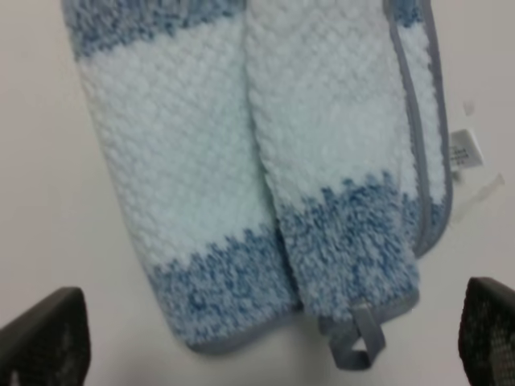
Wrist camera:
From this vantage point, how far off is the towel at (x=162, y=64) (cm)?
It's roughly 20 cm from the lens.
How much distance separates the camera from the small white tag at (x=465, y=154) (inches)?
The camera is 10 in from the small white tag at (x=465, y=154).
